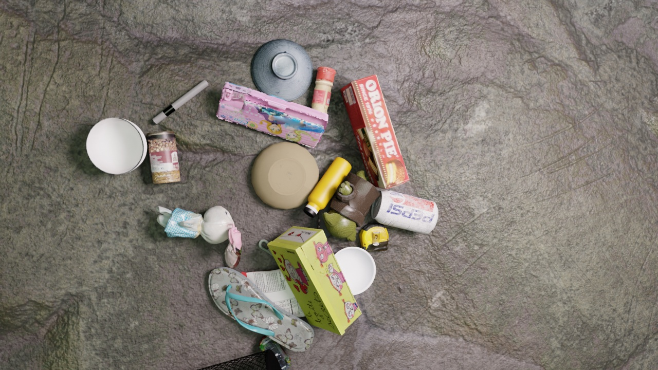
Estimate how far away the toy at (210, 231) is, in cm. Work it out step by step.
Edge pixels: (157, 207), (241, 248)
Real size ≈ 20.0 cm
Size in pixels = √((241 − 157)² + (248 − 207)²) = 93 px
Focal length ≈ 470 px
Depth = focal length × real size / size in pixels = 470 × 20.0 / 93 = 101.1 cm
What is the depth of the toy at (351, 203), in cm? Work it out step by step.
Edge pixels: (363, 171), (330, 234)
Real size ≈ 15.5 cm
Size in pixels = √((363 − 330)² + (234 − 171)²) = 71 px
Depth = focal length × real size / size in pixels = 470 × 15.5 / 71 = 102.6 cm
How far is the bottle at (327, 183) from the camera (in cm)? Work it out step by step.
Edge pixels: (345, 159), (307, 215)
Real size ≈ 14.8 cm
Size in pixels = √((345 − 307)² + (215 − 159)²) = 68 px
Depth = focal length × real size / size in pixels = 470 × 14.8 / 68 = 102.3 cm
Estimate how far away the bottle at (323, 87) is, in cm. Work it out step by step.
Edge pixels: (327, 66), (318, 110)
Real size ≈ 9.9 cm
Size in pixels = √((327 − 318)² + (110 − 66)²) = 45 px
Depth = focal length × real size / size in pixels = 470 × 9.9 / 45 = 103.4 cm
